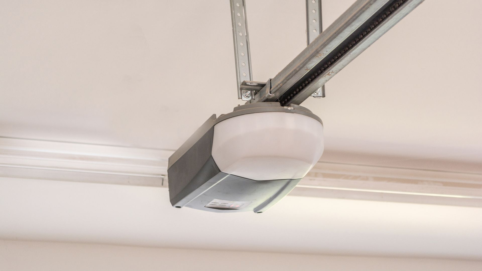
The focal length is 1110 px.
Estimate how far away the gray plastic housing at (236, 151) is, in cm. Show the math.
Endpoints: (168, 158), (320, 157)
Real size ≈ 31.6 cm
Size in pixels = √((320 - 168)² + (158 - 157)²) = 152 px
Distance from the camera = focal length · real size / size in pixels = 1110 · 31.6 / 152 = 230.8 cm
